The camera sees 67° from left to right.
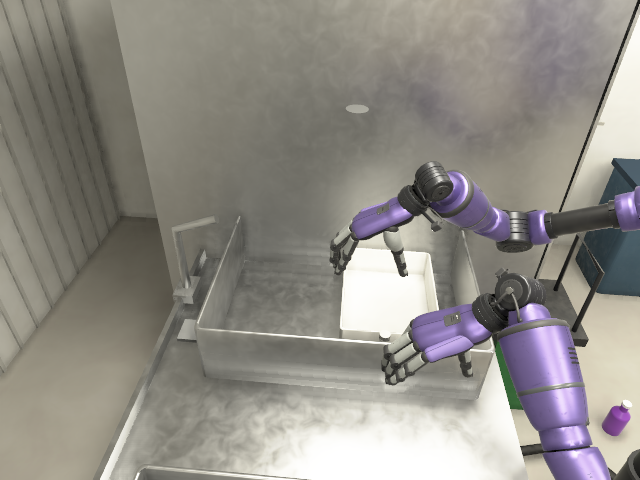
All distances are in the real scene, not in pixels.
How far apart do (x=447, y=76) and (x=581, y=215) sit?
0.62m

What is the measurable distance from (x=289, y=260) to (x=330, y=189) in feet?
1.37

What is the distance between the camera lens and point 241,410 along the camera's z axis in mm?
1576

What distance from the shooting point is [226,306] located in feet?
6.26

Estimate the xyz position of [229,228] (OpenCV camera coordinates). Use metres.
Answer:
(-0.392, -0.050, 2.099)

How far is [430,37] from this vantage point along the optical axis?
157.1cm

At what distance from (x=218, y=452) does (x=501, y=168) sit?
1393 millimetres

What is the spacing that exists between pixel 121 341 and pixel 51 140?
1.31m

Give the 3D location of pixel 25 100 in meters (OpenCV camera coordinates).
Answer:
(-1.675, -0.793, 2.753)

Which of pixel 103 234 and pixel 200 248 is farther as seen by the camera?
pixel 103 234

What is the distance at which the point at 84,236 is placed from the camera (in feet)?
11.37

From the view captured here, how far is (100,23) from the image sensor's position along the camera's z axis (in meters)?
3.09

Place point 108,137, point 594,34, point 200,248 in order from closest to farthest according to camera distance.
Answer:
point 594,34
point 200,248
point 108,137

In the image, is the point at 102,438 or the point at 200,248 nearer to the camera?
the point at 200,248

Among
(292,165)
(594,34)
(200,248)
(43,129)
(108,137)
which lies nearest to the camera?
(594,34)

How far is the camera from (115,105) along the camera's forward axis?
341.8cm

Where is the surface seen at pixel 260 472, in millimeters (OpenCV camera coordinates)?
(-174, 678, 1412)

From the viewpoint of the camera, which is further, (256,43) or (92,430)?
(92,430)

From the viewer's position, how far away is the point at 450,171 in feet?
4.53

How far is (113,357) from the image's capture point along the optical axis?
2.82 meters

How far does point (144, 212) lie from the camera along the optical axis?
3.95 metres

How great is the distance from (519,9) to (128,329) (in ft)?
8.73

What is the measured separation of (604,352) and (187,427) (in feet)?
8.37
